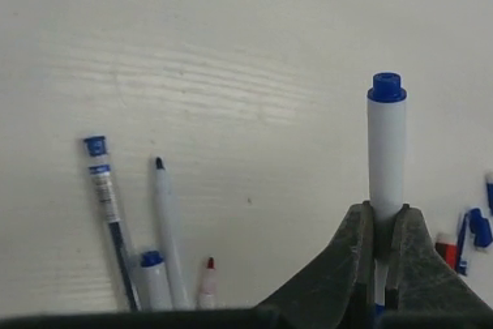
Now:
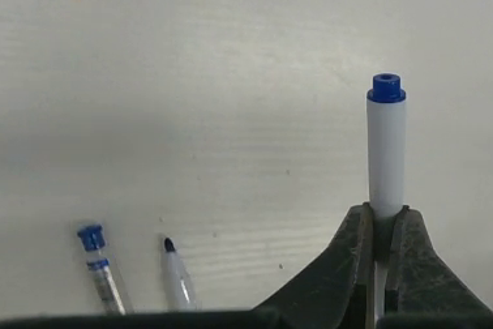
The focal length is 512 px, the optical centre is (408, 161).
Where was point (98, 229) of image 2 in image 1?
[102, 138]
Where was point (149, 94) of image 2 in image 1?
[152, 32]
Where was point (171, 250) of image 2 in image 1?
[161, 167]
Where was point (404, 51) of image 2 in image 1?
[357, 32]
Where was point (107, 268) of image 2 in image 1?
[108, 173]
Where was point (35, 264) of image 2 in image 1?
[44, 165]
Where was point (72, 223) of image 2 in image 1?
[79, 133]
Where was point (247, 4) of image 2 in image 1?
out of view
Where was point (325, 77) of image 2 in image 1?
[294, 42]
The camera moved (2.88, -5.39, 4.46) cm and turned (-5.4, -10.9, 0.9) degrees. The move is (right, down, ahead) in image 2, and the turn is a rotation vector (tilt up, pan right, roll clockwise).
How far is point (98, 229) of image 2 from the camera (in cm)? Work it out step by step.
In image 1: (102, 138)
Lens distortion: small
With the camera's turn undone = (102, 138) rotated by (5.4, 10.9, -0.9) degrees = (220, 97)
Parallax in y = 97 − 229 = -132 px
Pixels from centre = 97 − 161 = -64 px
Depth = (focal length × move down − pixels from centre × move ahead) ÷ parallax = (512 × (-5.39) − (-64) × 4.46) ÷ (-132) = (-2759.68 − (-285.44)) ÷ (-132) = -2474.24 ÷ (-132) = 18.7 cm
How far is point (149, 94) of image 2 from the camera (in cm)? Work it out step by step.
In image 1: (152, 32)
Lens distortion: small
With the camera's turn undone = (152, 32) rotated by (5.4, 10.9, -0.9) degrees = (257, -6)
Parallax in x = 257 − 149 = 108 px
Pixels from centre = 257 − 408 = -151 px
Depth = (focal length × move right − pixels from centre × move ahead) ÷ parallax = (512 × 2.88 − (-151) × 4.46) ÷ 108 = (1474.56 − (-673.46)) ÷ 108 = 2148.02 ÷ 108 = 19.9 cm
